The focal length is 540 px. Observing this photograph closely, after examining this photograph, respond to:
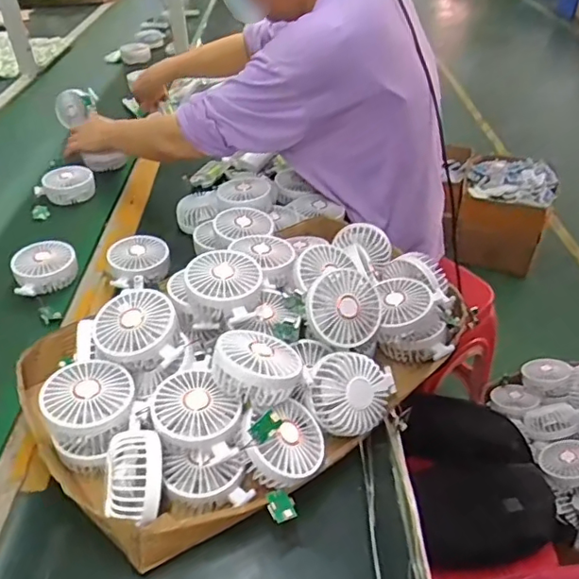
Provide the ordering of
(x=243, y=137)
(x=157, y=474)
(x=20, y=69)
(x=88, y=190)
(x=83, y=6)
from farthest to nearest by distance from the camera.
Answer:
(x=83, y=6)
(x=20, y=69)
(x=88, y=190)
(x=243, y=137)
(x=157, y=474)

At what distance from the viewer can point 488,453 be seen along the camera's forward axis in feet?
2.708

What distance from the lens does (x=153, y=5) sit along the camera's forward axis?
1863 millimetres

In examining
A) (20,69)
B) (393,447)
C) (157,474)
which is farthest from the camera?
(20,69)

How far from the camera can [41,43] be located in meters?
1.571

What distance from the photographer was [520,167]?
1742 mm

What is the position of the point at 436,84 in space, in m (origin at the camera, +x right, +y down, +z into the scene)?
(0.221, -0.308, 0.816)

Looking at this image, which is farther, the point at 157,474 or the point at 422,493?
the point at 422,493

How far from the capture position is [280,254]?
692 millimetres

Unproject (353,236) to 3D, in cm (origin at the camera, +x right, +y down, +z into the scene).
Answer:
(8.9, -7.3, 75.0)

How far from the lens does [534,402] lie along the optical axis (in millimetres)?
1008

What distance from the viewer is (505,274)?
6.296 feet

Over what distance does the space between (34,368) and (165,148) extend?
40.6cm

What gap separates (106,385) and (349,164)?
504 millimetres

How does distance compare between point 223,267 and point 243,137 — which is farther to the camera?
point 243,137

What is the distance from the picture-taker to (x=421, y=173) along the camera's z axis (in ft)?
2.864

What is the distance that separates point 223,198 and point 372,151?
0.240m

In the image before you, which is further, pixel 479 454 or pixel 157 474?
pixel 479 454

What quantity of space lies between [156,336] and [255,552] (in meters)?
0.231

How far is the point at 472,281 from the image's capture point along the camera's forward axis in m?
1.138

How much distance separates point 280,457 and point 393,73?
546mm

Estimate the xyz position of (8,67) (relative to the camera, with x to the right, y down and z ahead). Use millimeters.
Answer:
(-746, -588, 1432)

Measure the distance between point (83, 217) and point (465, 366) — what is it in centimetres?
99.1
